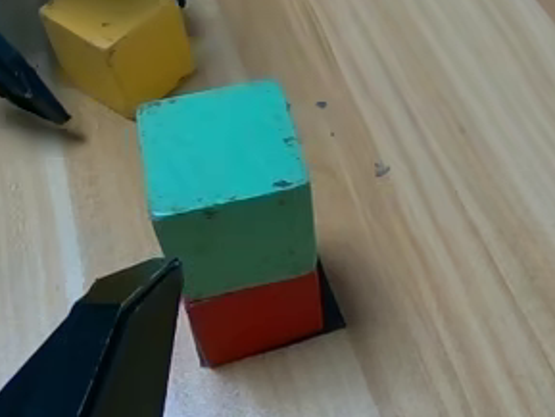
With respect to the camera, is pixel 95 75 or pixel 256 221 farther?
pixel 95 75

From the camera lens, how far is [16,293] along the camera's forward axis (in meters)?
0.267

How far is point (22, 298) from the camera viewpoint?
0.265 meters

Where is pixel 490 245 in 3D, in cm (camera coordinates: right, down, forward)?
(7.3, 1.3, 25.5)

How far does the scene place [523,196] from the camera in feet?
0.874

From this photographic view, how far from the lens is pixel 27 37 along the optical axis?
352 mm

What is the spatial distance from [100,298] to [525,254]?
0.593ft

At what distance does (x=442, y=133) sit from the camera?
0.951 feet

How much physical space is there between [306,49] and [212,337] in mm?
149

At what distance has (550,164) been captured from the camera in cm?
27.3

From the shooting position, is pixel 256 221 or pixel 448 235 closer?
pixel 256 221

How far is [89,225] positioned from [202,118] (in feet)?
0.309

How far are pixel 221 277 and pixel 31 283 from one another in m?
0.092

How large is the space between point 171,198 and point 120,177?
0.362ft

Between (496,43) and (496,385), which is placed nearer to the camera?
(496,385)

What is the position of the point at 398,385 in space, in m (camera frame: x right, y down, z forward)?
(0.037, 0.054, 0.228)

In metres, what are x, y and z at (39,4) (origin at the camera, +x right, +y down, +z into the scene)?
(-0.110, -0.094, 0.365)

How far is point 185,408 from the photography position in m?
0.233

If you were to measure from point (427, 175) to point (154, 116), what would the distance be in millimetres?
113

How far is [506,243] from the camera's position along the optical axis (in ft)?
0.837

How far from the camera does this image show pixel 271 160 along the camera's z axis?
19.5 centimetres
